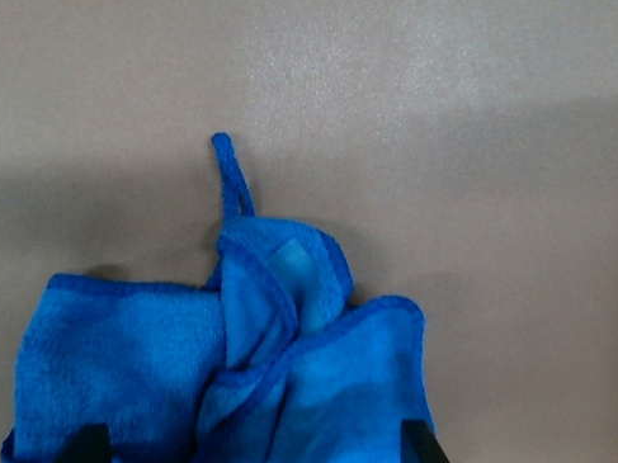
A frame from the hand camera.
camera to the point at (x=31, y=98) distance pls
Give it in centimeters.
15.4 cm

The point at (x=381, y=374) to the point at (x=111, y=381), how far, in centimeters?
8.8 cm

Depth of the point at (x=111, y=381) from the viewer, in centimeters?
15.1 cm

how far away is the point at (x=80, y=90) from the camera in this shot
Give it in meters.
0.155 m

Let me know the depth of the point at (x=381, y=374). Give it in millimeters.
163 mm

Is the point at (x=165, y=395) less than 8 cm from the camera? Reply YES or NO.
NO

